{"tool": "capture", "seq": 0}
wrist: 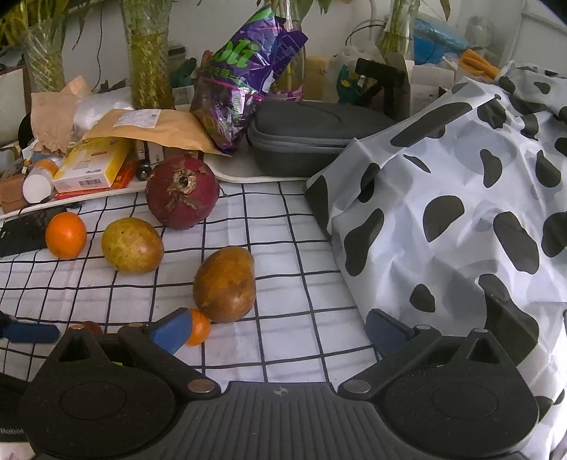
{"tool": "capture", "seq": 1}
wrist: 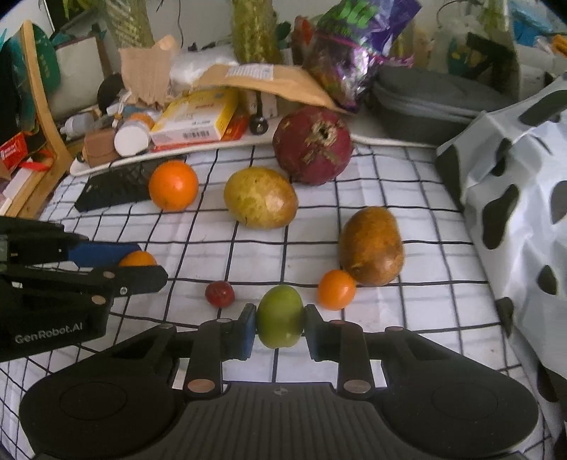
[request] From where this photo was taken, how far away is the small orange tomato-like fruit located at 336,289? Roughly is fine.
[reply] 18 centimetres
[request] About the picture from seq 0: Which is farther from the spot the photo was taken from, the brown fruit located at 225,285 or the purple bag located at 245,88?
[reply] the purple bag
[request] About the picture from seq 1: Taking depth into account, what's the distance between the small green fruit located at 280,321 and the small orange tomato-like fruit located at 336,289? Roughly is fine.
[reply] 6 centimetres
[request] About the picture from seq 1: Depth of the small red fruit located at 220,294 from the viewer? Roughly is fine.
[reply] 19 centimetres
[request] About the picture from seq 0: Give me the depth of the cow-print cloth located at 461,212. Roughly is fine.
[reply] 20 centimetres
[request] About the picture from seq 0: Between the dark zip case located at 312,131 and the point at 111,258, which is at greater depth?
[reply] the dark zip case located at 312,131
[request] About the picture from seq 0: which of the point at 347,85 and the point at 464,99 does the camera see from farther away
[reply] the point at 347,85
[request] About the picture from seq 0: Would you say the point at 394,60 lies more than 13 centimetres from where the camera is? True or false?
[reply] true
